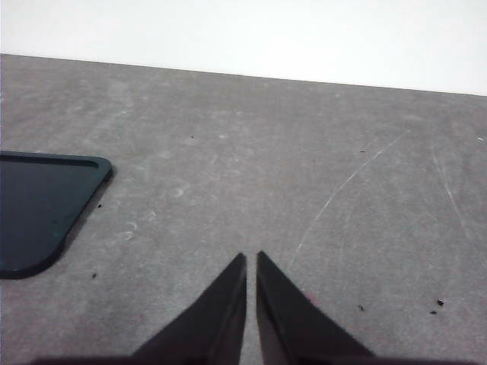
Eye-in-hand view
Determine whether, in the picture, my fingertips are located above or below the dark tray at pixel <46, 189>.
below
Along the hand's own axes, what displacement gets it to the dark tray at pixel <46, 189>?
19.4 centimetres to the left, 5.4 centimetres down, 20.1 centimetres forward
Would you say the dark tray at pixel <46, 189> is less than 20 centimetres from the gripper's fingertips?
no
